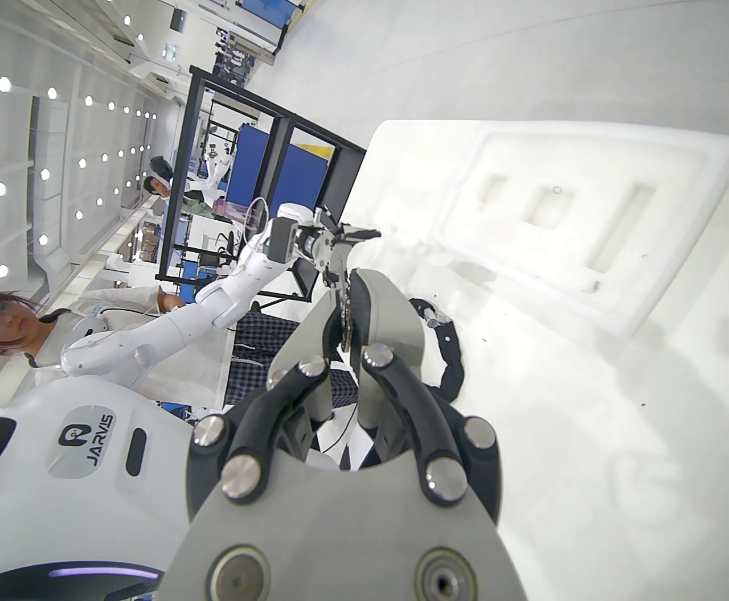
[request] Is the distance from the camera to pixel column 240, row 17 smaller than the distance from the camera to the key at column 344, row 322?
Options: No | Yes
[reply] No
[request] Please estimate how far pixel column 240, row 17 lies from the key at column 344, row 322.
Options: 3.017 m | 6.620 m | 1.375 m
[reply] 6.620 m
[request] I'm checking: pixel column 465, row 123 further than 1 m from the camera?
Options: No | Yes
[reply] No
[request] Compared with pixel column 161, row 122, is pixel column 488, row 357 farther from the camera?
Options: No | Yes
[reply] No
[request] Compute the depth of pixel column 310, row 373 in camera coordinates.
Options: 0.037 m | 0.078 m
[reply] 0.078 m
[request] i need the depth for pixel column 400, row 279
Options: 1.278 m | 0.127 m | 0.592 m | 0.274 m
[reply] 0.592 m
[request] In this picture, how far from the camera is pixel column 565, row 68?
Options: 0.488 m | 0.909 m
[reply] 0.909 m
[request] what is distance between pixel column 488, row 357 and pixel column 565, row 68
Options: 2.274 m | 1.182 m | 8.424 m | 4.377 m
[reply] 1.182 m
